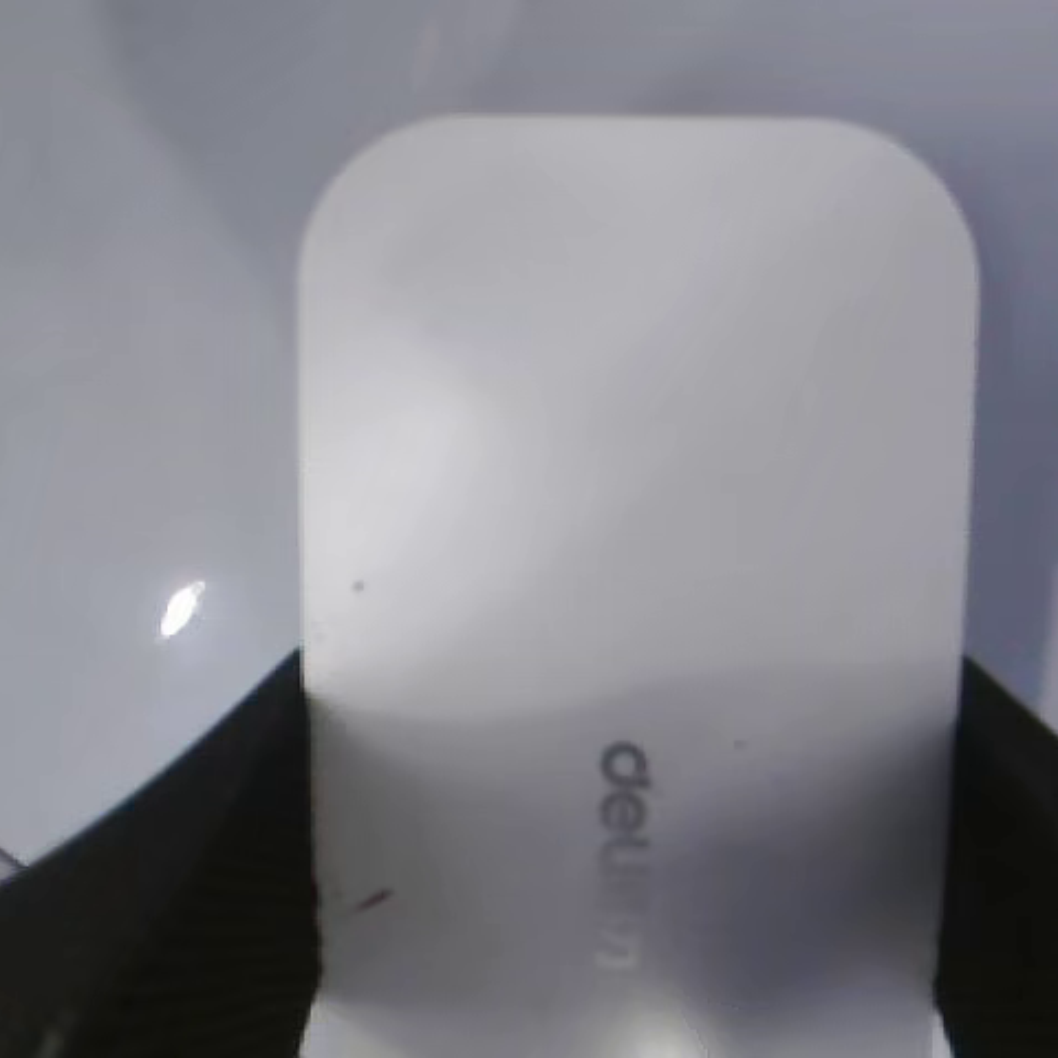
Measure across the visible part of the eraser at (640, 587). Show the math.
Physical size: about 5.9 cm
Edge pixels: (303, 587), (964, 587)
Size in pixels = 964 - 303 = 661 px
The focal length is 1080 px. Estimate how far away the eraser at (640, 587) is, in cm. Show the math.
Depth = focal length * physical size / size in pixels = 1080 * 5.9 / 661 = 9.6 cm
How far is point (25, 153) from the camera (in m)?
0.14
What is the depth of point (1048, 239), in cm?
13.2
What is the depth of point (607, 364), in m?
0.09
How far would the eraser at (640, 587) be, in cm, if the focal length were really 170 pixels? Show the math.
Depth = focal length * physical size / size in pixels = 170 * 5.9 / 661 = 1.5 cm
